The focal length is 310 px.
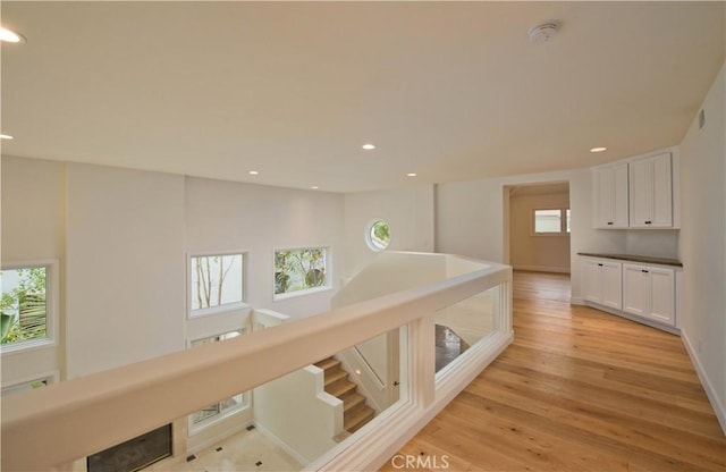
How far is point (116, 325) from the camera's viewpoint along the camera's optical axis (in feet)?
15.2

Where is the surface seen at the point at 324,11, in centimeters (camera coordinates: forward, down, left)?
(141, -100, 17)

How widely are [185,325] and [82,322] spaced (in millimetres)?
1443

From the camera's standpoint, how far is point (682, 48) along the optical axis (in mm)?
1706

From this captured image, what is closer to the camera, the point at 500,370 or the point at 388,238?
the point at 500,370

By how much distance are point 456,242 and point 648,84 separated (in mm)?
4739

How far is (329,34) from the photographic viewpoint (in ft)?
5.14

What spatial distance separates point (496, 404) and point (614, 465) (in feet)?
2.19

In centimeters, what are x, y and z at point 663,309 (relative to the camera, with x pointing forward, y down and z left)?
(376, 88, -359)

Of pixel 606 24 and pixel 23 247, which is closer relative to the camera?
pixel 606 24

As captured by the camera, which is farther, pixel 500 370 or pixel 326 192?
pixel 326 192

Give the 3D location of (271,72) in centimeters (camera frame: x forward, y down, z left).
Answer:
(193, -101, 56)

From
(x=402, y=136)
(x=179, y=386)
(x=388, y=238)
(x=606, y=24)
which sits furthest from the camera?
(x=388, y=238)

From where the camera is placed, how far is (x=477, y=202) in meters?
6.39

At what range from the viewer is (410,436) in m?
1.79

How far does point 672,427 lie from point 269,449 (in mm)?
4999

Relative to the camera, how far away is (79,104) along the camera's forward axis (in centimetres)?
238

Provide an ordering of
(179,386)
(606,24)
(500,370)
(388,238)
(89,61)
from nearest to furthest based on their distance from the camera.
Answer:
(179,386), (606,24), (89,61), (500,370), (388,238)

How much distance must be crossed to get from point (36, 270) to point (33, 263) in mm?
233

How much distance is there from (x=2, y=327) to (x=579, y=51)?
666 centimetres

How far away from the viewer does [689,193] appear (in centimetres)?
312

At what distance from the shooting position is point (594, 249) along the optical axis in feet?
16.8

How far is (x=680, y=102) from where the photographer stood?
2453mm
